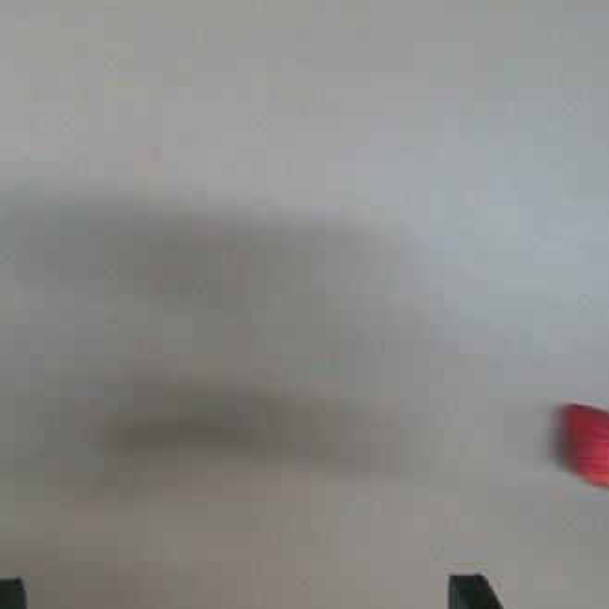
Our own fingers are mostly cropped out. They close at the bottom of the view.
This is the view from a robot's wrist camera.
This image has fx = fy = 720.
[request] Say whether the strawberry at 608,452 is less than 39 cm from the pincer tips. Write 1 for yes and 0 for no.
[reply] 1
